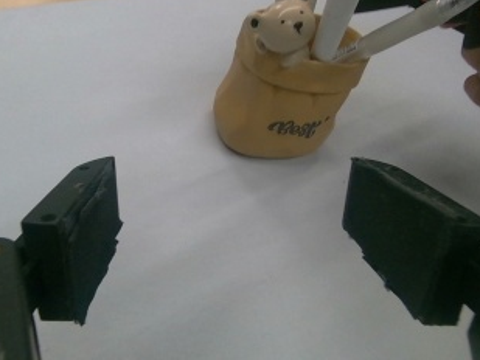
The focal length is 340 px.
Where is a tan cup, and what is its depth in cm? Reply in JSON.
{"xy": [278, 103], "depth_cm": 19.8}
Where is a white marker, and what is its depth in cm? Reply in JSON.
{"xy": [337, 19], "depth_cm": 15.3}
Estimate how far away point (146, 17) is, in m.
0.350
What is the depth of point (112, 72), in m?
0.279
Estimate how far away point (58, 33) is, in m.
0.306
